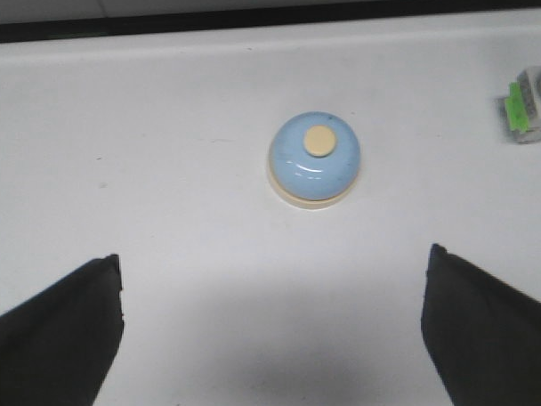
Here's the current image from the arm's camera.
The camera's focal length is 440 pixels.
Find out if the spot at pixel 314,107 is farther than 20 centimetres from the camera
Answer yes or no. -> Yes.
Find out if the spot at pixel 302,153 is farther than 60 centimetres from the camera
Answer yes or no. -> No.
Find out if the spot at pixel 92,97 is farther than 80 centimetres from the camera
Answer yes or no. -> No.
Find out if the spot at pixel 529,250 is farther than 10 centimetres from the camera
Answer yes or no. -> Yes.
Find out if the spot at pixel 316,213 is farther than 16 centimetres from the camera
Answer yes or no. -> Yes.
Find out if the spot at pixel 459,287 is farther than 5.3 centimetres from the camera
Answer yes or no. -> Yes.
